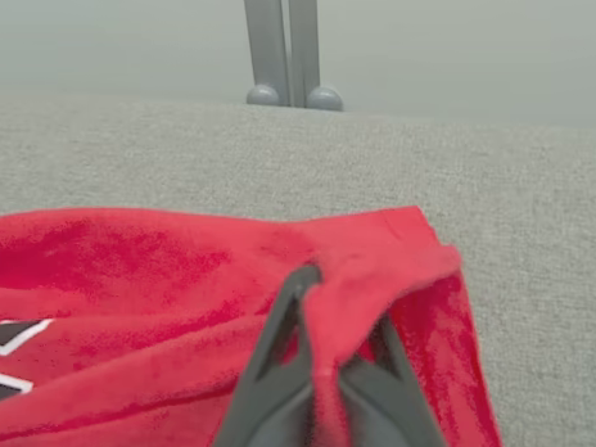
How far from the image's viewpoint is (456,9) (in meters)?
0.62

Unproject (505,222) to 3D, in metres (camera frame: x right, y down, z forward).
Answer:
(0.092, 0.000, 0.283)

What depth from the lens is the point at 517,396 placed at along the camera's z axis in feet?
0.68

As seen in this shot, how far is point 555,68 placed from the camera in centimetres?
62.7

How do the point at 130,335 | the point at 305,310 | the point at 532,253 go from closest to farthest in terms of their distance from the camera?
the point at 305,310 → the point at 130,335 → the point at 532,253

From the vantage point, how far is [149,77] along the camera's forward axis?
756 mm

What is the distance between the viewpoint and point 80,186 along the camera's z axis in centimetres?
32.2

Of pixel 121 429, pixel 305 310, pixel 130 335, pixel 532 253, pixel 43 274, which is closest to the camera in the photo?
pixel 305 310

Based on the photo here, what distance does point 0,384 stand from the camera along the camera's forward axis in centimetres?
18.1

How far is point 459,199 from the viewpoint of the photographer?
11.84 inches

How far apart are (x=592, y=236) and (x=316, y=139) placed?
0.505 feet

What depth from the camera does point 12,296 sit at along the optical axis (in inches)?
8.50

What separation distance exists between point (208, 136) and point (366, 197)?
11.0 cm

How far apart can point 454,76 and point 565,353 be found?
0.49 m

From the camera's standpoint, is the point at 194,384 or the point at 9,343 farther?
the point at 9,343

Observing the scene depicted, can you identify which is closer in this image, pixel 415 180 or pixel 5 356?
pixel 5 356

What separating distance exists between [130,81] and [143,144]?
0.44 meters

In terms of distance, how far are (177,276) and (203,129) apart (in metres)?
0.18

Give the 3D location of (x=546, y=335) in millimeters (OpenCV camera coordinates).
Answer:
(90, 41, 228)

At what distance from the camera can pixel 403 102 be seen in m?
0.69

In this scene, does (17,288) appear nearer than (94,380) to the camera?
No

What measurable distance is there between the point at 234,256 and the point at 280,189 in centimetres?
12.2

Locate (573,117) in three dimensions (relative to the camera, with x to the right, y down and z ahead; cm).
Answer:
(28.4, -10.9, 65.3)
